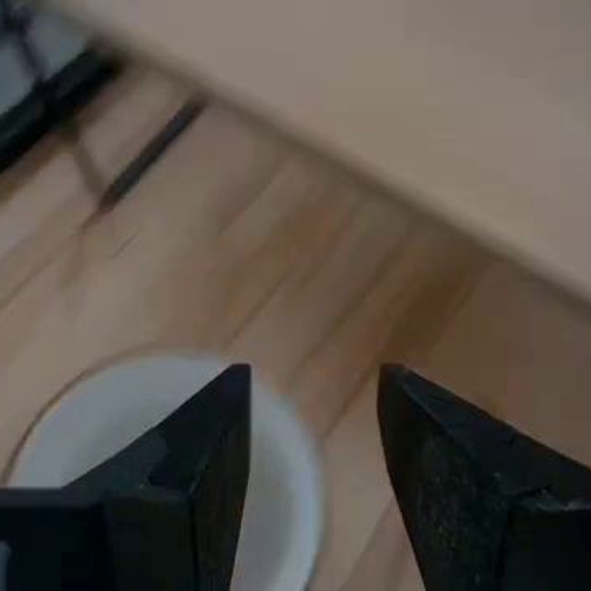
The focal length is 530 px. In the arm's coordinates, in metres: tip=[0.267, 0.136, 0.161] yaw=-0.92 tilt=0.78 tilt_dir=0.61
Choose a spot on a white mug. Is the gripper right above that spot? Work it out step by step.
White mug: pixel (261, 476)
Spot straight below the gripper: (281, 480)
Offset right in the image ≈ -0.009 m
Offset up in the image ≈ 0.001 m
Image right, in the arm's axes = (cos(yaw), sin(yaw)) = (cos(-0.92), sin(-0.92)) = (0.606, -0.796)
Image up, in the arm's axes = (-sin(yaw), cos(yaw)) = (0.796, 0.606)
Move = offset right × image right + offset up × image up = -0.009 × (0.606, -0.796) + 0.001 × (0.796, 0.606) = (-0.005, 0.008) m
Target = tip + move = (0.267, 0.136) + (-0.005, 0.008) = (0.262, 0.144) m
Length of the move = √((-0.005)² + 0.008²) = 0.009 m
Lined up (within 0.02 m)? 0.009 < 0.02, so yes
